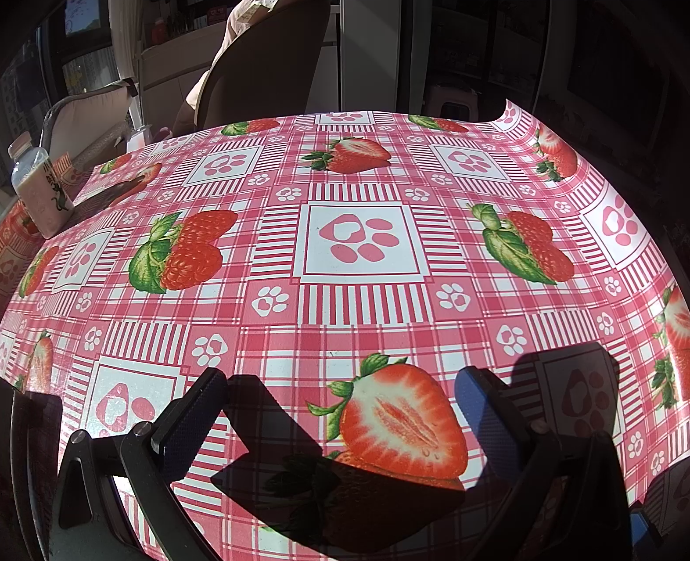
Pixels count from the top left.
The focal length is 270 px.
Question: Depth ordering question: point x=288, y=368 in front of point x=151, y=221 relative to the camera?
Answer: Yes

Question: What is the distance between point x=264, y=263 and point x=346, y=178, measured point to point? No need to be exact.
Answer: Roughly 10 cm

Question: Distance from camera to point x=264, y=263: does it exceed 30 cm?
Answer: No

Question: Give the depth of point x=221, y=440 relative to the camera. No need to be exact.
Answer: Roughly 9 cm

